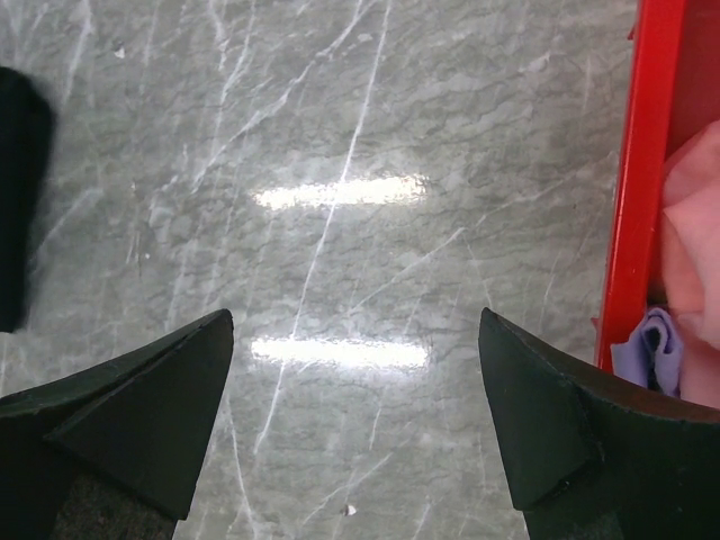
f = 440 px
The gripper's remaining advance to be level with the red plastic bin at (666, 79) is 7.4 centimetres.
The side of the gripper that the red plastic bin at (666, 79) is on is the right.
